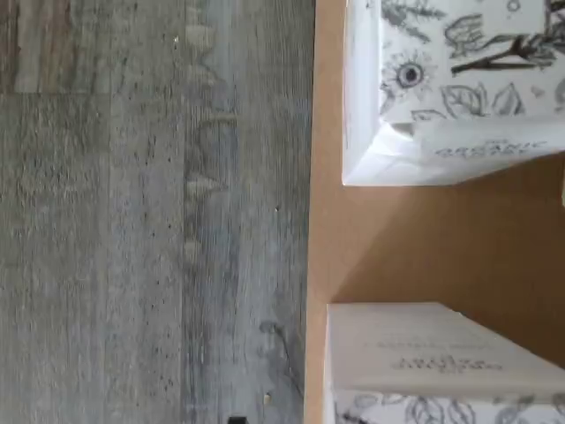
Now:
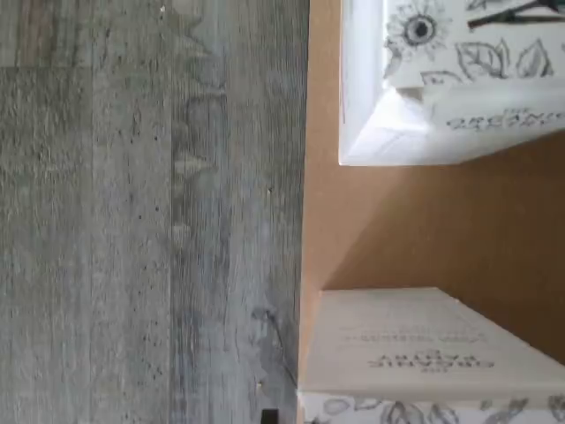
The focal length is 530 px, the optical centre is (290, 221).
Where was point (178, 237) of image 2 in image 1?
[190, 253]
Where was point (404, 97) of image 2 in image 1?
[398, 131]
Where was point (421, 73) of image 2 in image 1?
[411, 111]
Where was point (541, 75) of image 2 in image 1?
[514, 113]
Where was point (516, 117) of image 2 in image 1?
[496, 147]
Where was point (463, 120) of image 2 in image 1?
[449, 150]
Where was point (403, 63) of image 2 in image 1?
[395, 102]
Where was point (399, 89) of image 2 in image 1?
[393, 124]
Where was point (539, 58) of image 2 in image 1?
[512, 99]
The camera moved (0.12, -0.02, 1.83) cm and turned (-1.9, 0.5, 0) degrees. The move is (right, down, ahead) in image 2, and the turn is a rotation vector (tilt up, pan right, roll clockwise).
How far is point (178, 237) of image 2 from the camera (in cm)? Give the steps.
Same point in image 1: (190, 253)
Lens distortion: small
With the camera's turn undone = (190, 253) rotated by (1.9, -0.5, 0) degrees = (185, 235)
Shift in x = 185 − 178 = 7 px, too small to triangulate
Depth by eye ≈ 37.2 cm
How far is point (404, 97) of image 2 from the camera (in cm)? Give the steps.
Same point in image 1: (398, 131)
Lens distortion: small
With the camera's turn undone = (398, 131) rotated by (1.9, -0.5, 0) degrees = (394, 113)
Shift in y = 113 − 97 = 16 px
Pixels from centre = 113 − 221 = -108 px
Depth = (focal length × move down − pixels from centre × move ahead) / shift = (530 × (-0.02) − (-108) × 1.83) / 16 = (-10.6 − (-197.64)) / 16 = 187.04 / 16 = 11.7 cm
